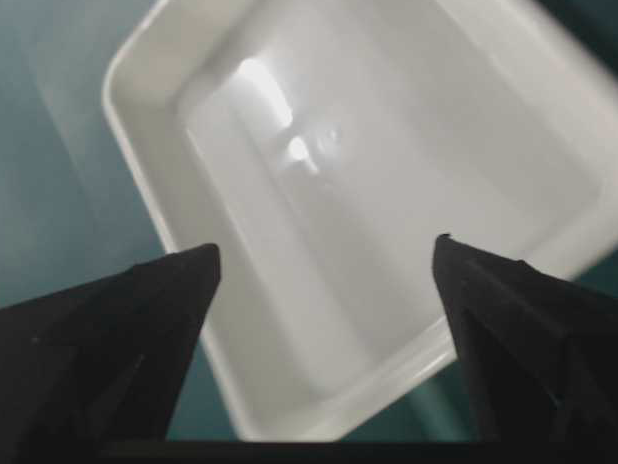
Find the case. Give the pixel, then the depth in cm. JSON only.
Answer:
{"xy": [389, 144], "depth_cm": 33.2}

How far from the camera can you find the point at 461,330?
0.459ft

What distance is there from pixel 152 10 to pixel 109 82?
53 millimetres

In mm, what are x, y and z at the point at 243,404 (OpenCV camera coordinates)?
(-31, 83, 311)

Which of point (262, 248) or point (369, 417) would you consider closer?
point (369, 417)

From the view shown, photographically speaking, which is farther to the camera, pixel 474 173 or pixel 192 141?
pixel 192 141

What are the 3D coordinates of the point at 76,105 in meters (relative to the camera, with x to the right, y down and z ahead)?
(-0.175, -0.095, 0.490)

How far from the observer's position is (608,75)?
11.06 inches

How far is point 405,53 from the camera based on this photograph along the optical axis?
0.336 meters

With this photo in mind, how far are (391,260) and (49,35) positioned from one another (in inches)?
14.48

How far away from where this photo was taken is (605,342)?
0.285ft

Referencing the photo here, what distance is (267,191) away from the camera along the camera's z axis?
14.64 inches

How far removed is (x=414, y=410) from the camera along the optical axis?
0.301 meters

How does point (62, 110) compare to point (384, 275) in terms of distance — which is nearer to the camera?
point (384, 275)

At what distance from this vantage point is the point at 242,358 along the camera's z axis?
332mm

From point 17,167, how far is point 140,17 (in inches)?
6.39

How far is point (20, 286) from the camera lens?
1.599 feet

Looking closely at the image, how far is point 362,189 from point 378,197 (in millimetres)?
11
